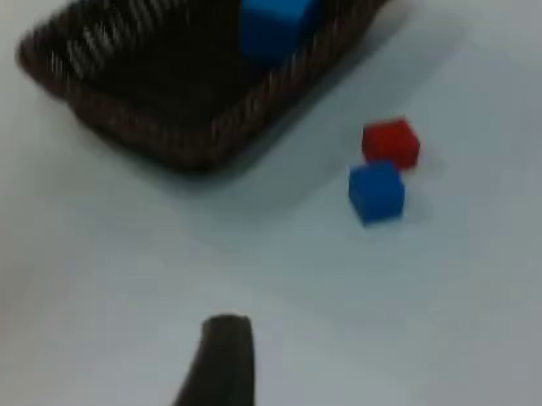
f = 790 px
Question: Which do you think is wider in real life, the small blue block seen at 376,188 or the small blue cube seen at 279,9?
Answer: The small blue cube.

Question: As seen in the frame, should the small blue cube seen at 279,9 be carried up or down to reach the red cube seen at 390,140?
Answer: Down.

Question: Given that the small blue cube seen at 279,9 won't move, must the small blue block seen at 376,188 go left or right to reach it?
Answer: Left.

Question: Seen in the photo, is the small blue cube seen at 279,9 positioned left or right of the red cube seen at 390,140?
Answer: Left.

